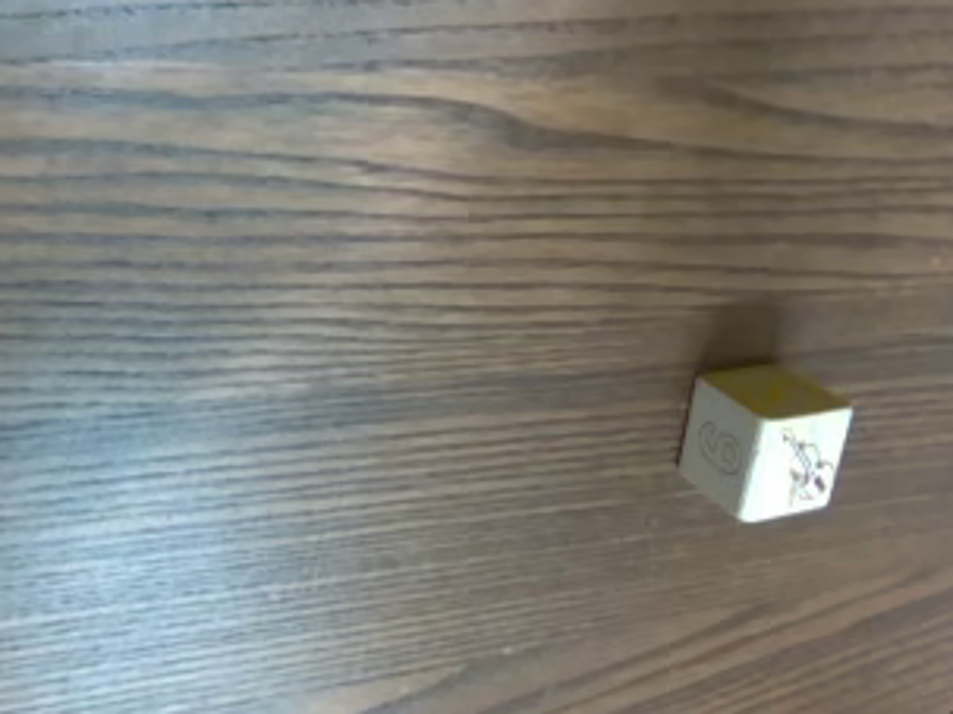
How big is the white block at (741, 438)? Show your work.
Physical size ~ 4.0 cm
Edges: (686, 425), (839, 462)
Size in pixels = sqrt((839 - 686)**2 + (462 - 425)**2) = 157 px
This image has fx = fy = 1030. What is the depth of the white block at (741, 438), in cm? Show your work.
Depth = focal length * physical size / size in pixels = 1030 * 4.0 / 157 = 26.2 cm
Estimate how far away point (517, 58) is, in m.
0.220
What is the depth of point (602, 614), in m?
0.308
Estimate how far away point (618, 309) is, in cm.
26.0
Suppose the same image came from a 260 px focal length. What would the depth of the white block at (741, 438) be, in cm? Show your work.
Depth = focal length * physical size / size in pixels = 260 * 4.0 / 157 = 6.6 cm
